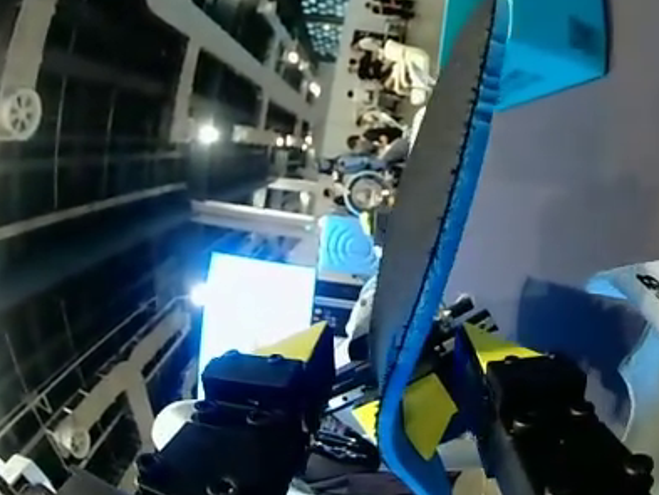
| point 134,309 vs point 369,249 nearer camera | Point 369,249 |
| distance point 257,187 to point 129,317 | 3.7 metres |
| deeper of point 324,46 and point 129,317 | Point 324,46 |
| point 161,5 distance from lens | 4.2 metres |
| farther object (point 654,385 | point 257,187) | Point 257,187 |
